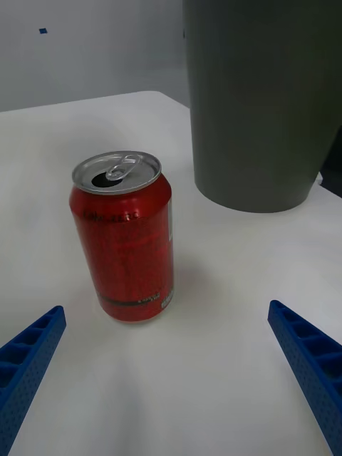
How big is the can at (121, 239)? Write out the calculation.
Actual size ≈ 13.1 cm
Opposite edges: (119, 152), (123, 321)
Size in pixels = √((123 - 119)² + (321 - 152)²) = 169 px
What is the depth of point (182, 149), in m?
0.501
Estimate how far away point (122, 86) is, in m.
1.416
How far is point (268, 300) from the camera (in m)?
0.249
